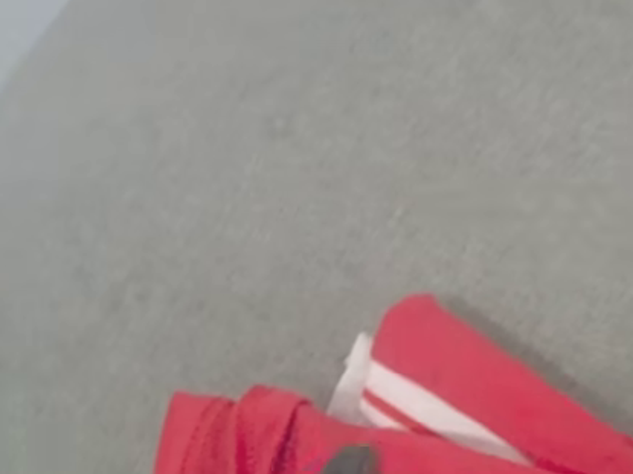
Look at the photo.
Has point (202,387) got more than 30 inches of space between it and the camera?
no
Does the gap between the lens and point (12,334) exceed 7.7 inches?
yes
Which object lies further away from the lens, point (537,40) or point (240,66)?
point (240,66)
For this photo, is point (14,375) or point (430,249) closer to the camera?
point (430,249)
Could you estimate how far point (513,26) is from the camera?
13.9 inches
Tell me the distance between point (12,334) and point (513,26).
12.0 inches
